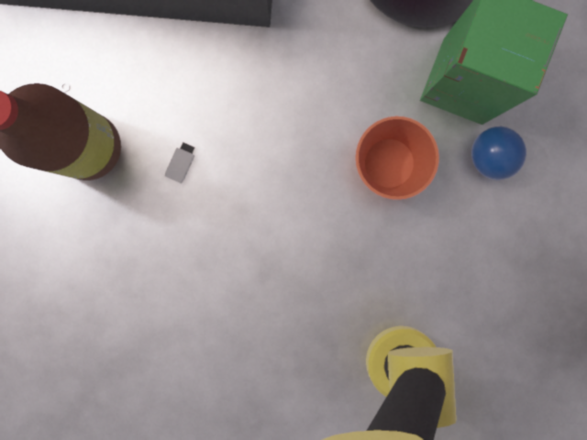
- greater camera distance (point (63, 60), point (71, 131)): point (63, 60)
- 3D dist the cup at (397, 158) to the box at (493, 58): 230mm
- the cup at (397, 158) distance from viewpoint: 948mm
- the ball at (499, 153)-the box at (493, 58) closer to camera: the box
